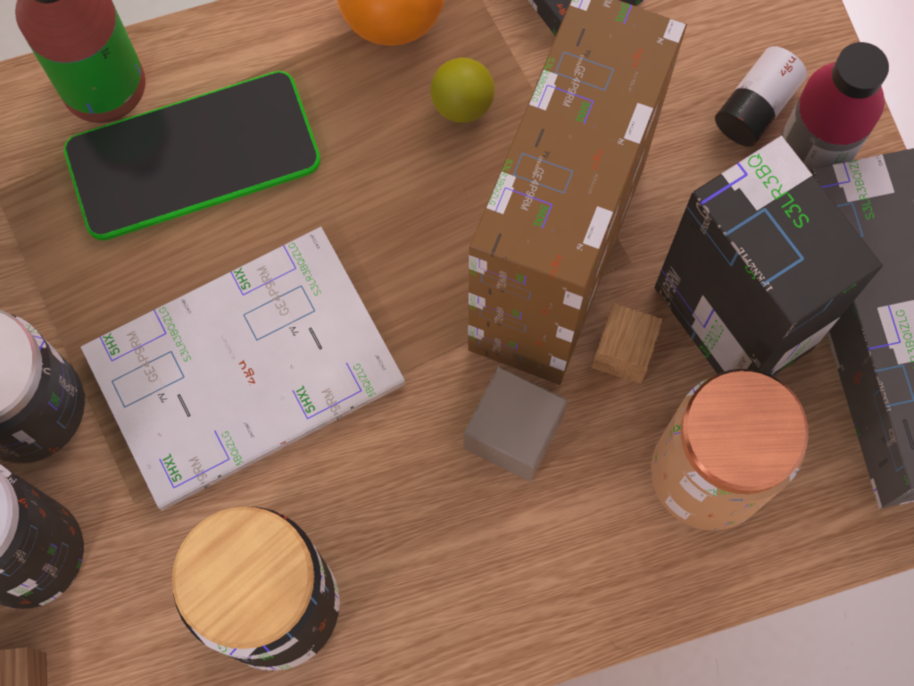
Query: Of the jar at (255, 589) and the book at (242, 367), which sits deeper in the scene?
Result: book
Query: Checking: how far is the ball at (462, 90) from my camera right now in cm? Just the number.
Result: 95.1
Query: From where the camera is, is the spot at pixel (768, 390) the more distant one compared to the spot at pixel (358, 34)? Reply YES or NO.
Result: NO
